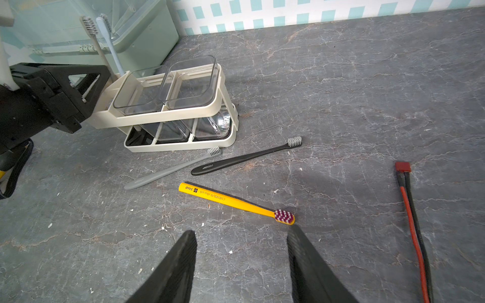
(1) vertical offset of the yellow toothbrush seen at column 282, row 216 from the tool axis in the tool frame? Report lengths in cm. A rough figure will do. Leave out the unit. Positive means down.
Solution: 8
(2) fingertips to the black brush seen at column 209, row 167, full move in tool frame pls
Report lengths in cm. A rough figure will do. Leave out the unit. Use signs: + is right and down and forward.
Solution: -5, 7, 17
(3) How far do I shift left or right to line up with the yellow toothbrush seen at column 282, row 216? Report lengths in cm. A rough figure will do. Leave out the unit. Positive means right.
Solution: 5
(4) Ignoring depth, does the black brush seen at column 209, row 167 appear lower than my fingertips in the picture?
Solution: No.
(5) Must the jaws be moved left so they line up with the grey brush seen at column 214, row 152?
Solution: Yes.
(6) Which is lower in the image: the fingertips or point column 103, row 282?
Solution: Point column 103, row 282.
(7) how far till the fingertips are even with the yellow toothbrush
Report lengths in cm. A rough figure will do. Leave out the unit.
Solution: 9
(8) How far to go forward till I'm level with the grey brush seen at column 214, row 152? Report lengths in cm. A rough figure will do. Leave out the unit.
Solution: 19
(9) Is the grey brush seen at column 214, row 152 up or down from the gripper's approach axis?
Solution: down
